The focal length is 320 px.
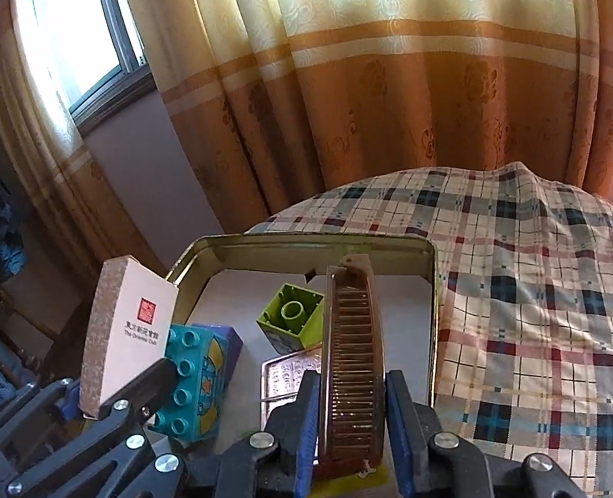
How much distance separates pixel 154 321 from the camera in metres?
0.143

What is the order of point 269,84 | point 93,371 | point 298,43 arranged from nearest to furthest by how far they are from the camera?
point 93,371
point 298,43
point 269,84

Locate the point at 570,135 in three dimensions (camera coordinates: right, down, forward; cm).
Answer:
(45.5, -23.2, 39.6)

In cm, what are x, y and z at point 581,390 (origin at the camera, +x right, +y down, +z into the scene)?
(16.6, 8.0, 12.2)

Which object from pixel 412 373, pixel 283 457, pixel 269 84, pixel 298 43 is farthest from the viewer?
pixel 269 84

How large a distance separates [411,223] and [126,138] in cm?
98.6

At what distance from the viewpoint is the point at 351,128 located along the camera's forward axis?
597 mm

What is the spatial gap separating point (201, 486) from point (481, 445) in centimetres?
14.6

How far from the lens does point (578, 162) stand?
0.399 m

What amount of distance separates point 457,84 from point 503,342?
48.5 cm

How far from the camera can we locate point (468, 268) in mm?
226

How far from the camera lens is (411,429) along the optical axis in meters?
0.073

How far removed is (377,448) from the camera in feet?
0.300

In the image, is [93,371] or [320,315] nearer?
[93,371]

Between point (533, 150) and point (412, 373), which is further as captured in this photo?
point (533, 150)

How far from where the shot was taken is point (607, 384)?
11.6 centimetres

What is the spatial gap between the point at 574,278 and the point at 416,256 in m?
0.139

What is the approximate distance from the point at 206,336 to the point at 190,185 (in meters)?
0.886

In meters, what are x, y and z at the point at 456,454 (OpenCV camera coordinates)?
(0.036, 0.050, 0.060)

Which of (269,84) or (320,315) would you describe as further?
(269,84)

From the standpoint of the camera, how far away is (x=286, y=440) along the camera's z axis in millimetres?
74

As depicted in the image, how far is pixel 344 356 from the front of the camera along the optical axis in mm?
117

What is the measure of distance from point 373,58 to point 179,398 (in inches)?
22.37
